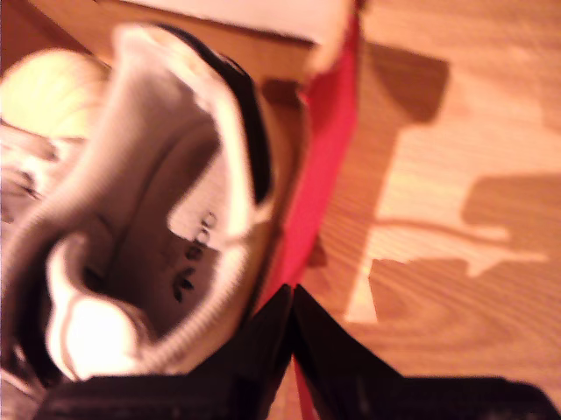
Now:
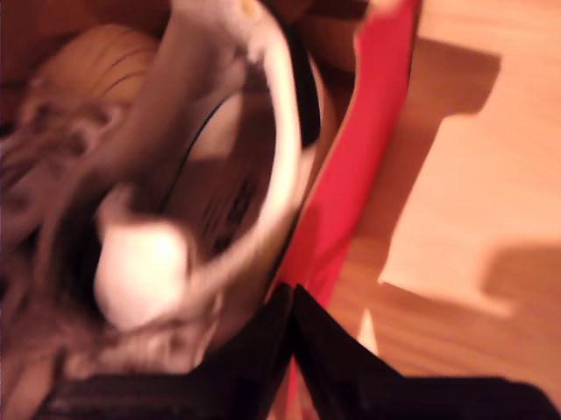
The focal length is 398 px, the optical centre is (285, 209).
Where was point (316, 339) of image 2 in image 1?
on the gripper
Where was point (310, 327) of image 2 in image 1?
on the gripper
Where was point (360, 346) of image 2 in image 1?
on the gripper
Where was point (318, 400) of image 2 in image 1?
on the gripper
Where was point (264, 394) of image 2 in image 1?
on the gripper
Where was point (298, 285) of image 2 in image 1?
on the gripper
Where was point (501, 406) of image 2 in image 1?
on the gripper
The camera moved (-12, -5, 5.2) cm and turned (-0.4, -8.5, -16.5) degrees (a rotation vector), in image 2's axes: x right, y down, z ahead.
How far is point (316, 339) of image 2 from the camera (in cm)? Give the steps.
Same point in image 1: it moves with the camera, so can't triangulate
Estimated depth ≈ 9.3 cm
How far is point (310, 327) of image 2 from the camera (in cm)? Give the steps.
Same point in image 1: it moves with the camera, so can't triangulate
Estimated depth ≈ 9.9 cm
